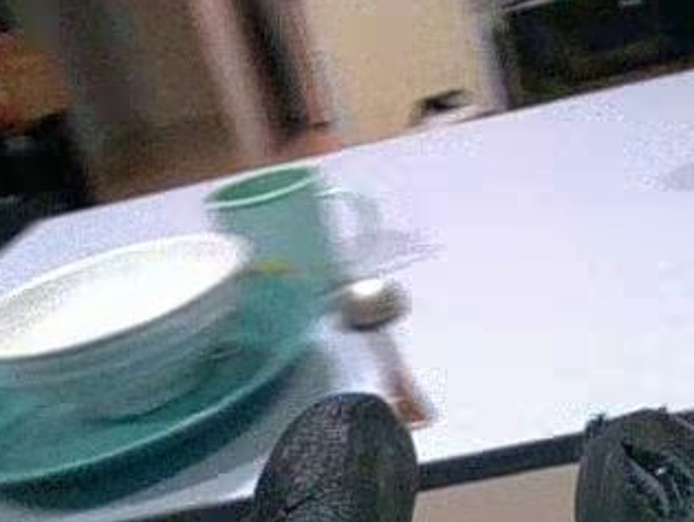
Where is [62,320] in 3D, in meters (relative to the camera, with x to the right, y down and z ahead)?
(-0.156, 0.034, 0.510)

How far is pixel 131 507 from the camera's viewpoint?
15.41 inches

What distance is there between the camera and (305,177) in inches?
22.78

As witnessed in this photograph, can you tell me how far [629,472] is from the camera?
0.253 ft

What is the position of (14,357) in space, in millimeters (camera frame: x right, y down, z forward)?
(-145, 43, 405)

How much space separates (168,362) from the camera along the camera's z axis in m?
0.436

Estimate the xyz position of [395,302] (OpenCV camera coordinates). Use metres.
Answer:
(0.028, 0.025, 0.527)

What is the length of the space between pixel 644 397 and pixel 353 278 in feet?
0.857

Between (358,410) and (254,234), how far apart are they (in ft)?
1.492

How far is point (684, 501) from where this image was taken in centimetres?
7.0

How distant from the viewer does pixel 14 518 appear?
41.6cm

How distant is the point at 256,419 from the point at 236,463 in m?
0.038

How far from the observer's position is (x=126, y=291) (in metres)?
0.513

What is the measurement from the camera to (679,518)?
6.8cm

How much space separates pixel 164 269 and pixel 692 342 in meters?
0.281

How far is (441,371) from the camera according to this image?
44.5cm
